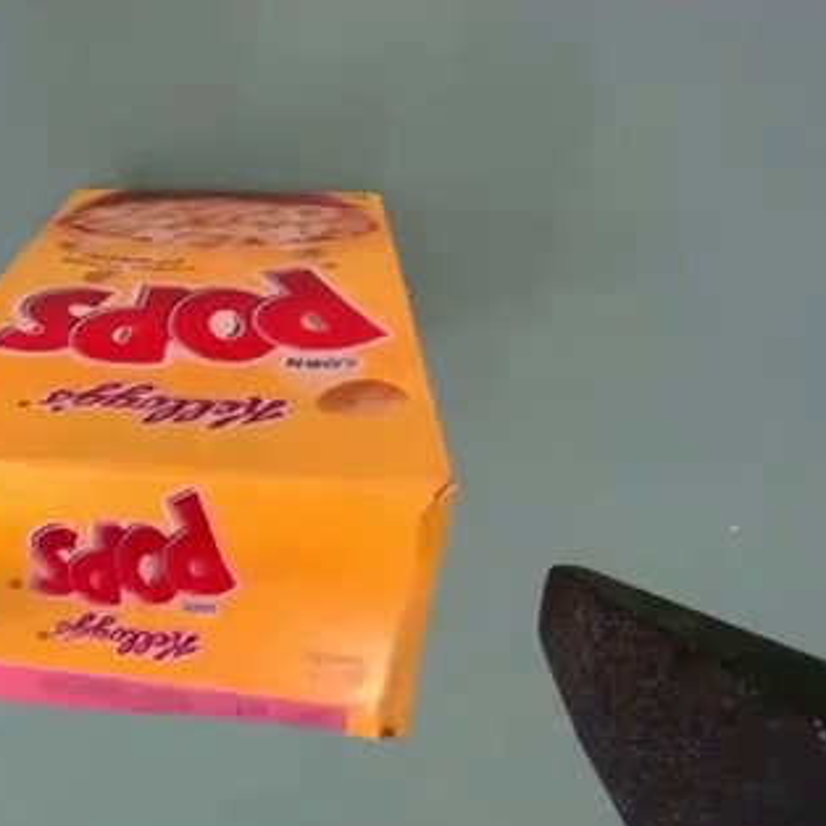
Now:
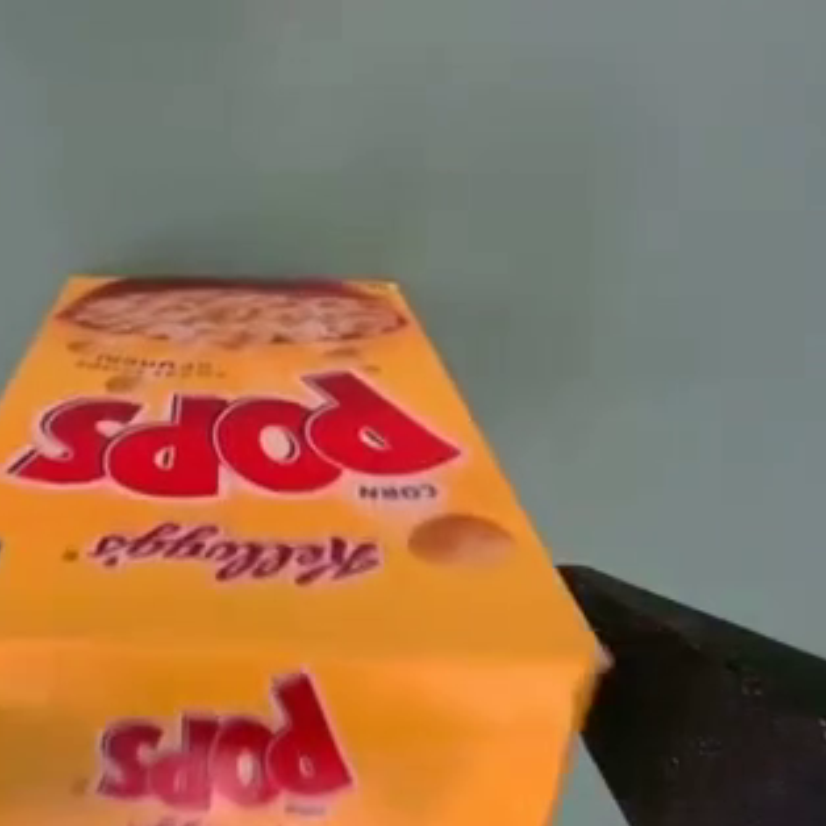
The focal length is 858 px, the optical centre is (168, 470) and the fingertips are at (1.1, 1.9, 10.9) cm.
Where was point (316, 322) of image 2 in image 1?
[291, 227]
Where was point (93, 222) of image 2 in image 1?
[97, 140]
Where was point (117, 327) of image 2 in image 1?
[107, 230]
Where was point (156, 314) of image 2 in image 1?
[145, 220]
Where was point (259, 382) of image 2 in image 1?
[222, 275]
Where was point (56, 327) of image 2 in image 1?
[53, 230]
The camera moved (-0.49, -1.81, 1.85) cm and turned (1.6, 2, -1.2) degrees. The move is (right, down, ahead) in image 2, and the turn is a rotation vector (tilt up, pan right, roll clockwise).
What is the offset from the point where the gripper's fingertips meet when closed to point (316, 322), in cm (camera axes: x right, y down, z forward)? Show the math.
Same point in image 1: (291, 227)
Lens distortion: small
With the camera's turn undone = (291, 227) rotated by (-1.6, -2, 1.2) degrees = (265, 256)
Shift in y = 256 - 322 = -66 px
Pixels from centre = 256 - 470 = -214 px
Depth = (focal length · move down - pixels from centre · move ahead) / shift = (858 · (-1.81) - (-214) · 1.85) / (-66) = (-1552.98 - (-395.9)) / (-66) = -1157.08 / (-66) = 17.5 cm
Right of the camera = (x - centre x) · depth / focal length = (316 - 168) · 17.5 / 858 = 3.0 cm
Down from the camera = (y - centre y) · depth / focal length = (322 - 470) · 17.5 / 858 = -3.0 cm
From the fingertips = (right, down, depth) - fingertips = (3.0, -3.0, 17.5) - (1.1, 1.9, 10.9) = (1.9, -4.9, 6.6) cm
If I closed now, would that point be between the fingertips? no
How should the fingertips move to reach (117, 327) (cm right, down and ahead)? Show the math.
Same point in image 1: (107, 230)
Lens distortion: small
With the camera's turn undone = (107, 230) rotated by (-1.6, -2, 1.2) degrees = (82, 253)
Shift in y = 253 - 327 = -74 px
Pixels from centre = 253 - 470 = -217 px
Depth = (focal length · move down - pixels from centre · move ahead) / shift = (858 · (-1.81) - (-217) · 1.85) / (-74) = (-1552.98 - (-401.45)) / (-74) = -1151.53 / (-74) = 15.6 cm
Right of the camera = (x - centre x) · depth / focal length = (117 - 168) · 15.6 / 858 = -0.9 cm
Down from the camera = (y - centre y) · depth / focal length = (327 - 470) · 15.6 / 858 = -2.6 cm
From the fingertips = (right, down, depth) - fingertips = (-0.9, -2.6, 15.6) - (1.1, 1.9, 10.9) = (-2.0, -4.5, 4.7) cm
If I closed now, would that point be between the fingertips? no
